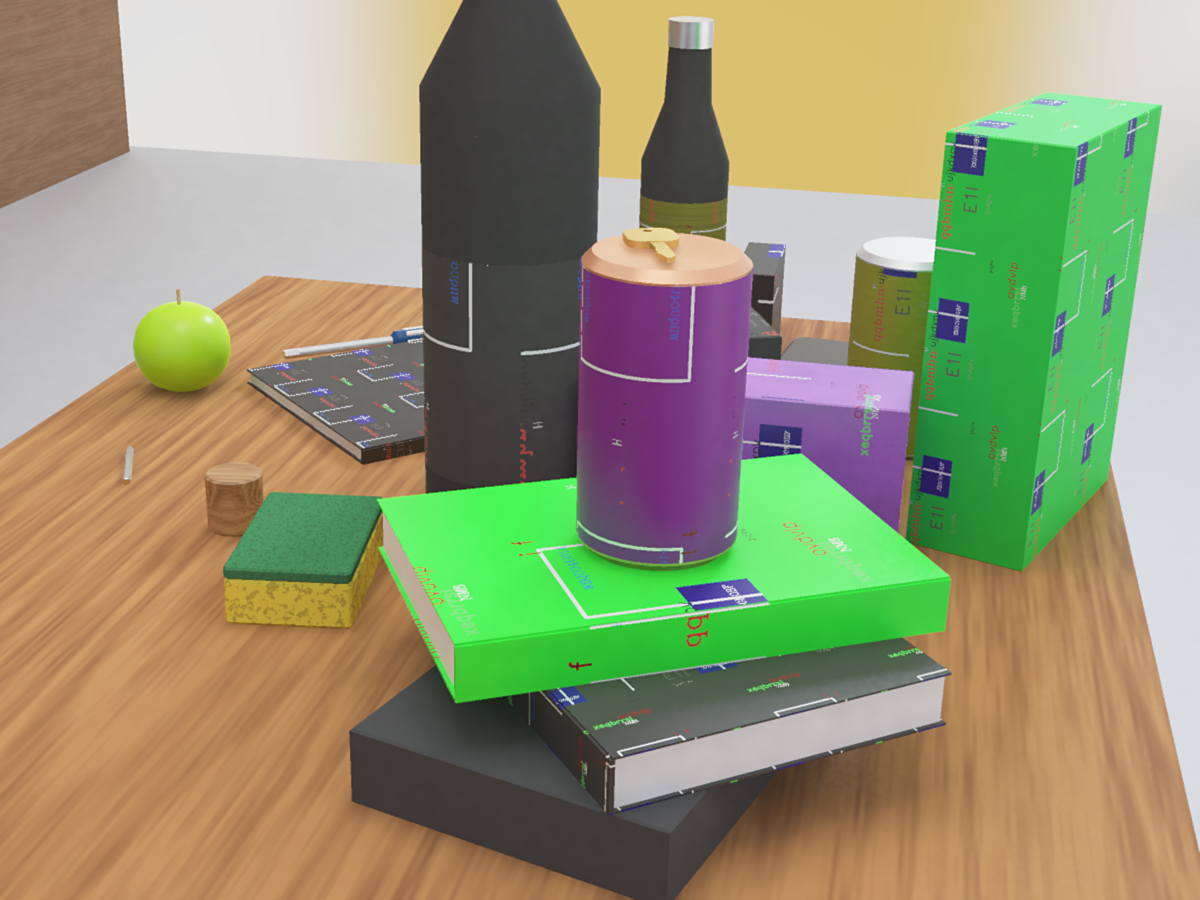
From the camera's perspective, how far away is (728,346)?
2.039 feet

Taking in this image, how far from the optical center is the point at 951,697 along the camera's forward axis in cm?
72.2

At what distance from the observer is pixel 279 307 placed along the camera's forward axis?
4.101ft

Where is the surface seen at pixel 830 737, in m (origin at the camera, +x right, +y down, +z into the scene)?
(0.086, 0.107, 0.612)

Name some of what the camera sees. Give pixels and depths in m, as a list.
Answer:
- can (661, 401): 0.619 m
- cylinder (233, 497): 0.851 m

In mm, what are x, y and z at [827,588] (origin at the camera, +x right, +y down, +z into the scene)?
(88, 54, 638)

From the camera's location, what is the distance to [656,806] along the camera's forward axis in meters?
0.579

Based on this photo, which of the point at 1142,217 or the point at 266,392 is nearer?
the point at 1142,217

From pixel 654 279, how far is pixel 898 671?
0.176 metres

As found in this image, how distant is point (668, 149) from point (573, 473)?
13.07 inches

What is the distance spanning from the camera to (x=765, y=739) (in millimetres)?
598

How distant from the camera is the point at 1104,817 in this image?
2.092 feet

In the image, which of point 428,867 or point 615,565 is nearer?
point 428,867

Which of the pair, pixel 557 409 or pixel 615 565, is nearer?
pixel 615 565

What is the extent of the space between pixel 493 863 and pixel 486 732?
0.049 meters

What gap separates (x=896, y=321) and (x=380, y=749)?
1.504ft

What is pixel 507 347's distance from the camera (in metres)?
0.799

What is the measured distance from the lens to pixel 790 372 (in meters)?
0.835
